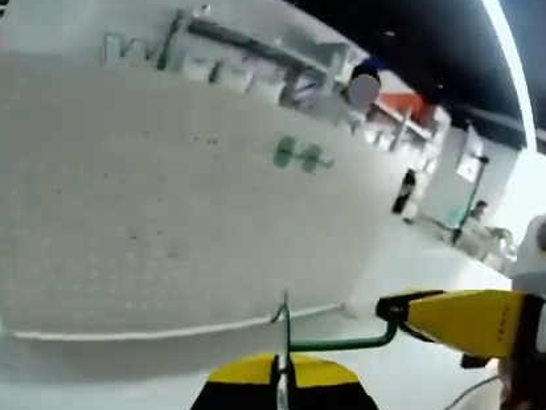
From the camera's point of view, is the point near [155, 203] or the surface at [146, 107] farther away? point near [155, 203]
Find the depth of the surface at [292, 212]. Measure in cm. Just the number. 44
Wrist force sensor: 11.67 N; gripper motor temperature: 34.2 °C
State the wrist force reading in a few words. 11.67 N
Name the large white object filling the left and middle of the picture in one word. Counter
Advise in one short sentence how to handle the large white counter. Don't try to lift it; keep the gripper clear to avoid bumping it.
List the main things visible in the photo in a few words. White counter, yellow-and-black gripper, green rod, seated person, ceiling light
